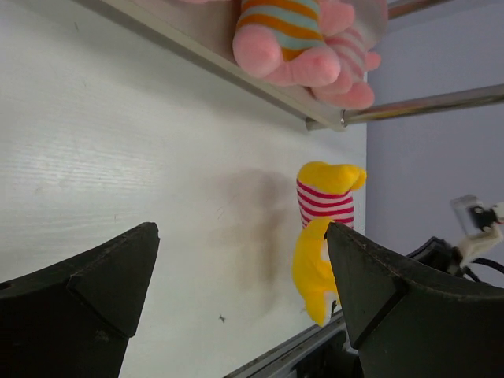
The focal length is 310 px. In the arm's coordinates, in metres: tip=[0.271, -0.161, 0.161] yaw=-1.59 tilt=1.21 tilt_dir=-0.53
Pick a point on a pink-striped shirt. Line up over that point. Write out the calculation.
Pink-striped shirt: pixel (317, 204)
Where the gripper would land: (92, 222)
Offset right in the image ≈ 0.199 m
Offset up in the image ≈ 0.016 m
Image right, in the arm's axes = (cos(yaw), sin(yaw)) = (cos(-1.59), sin(-1.59)) = (-0.019, -1.000)
Image up, in the arm's axes = (-sin(yaw), cos(yaw)) = (1.000, -0.019)
Move = offset right · image right + offset up · image up = 0.199 · (-0.019, -1.000) + 0.016 · (1.000, -0.019) = (0.012, -0.199) m
New position = tip + move = (0.271, -0.161) + (0.012, -0.199) = (0.283, -0.360) m
Length of the move = √(0.012² + (-0.199)²) = 0.199 m
Already lined up (within 0.02 m)? 0.199 ≥ 0.02, so no
